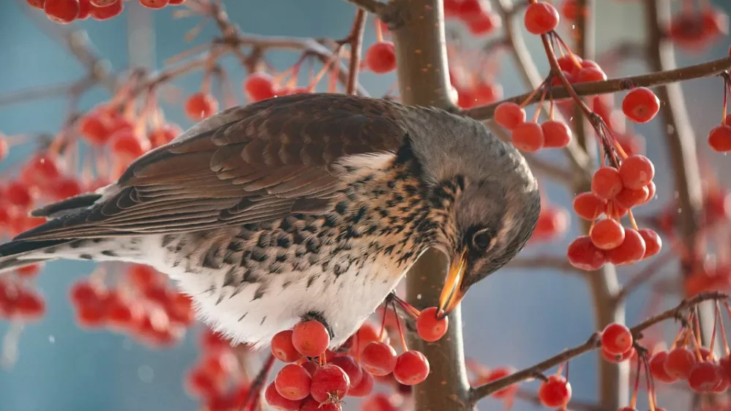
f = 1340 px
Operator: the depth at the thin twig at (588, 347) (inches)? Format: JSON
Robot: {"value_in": 18.8}
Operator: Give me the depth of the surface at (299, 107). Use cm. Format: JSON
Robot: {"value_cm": 55.8}
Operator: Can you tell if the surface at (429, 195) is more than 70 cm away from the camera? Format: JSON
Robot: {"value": false}
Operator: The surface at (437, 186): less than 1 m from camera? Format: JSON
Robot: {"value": true}
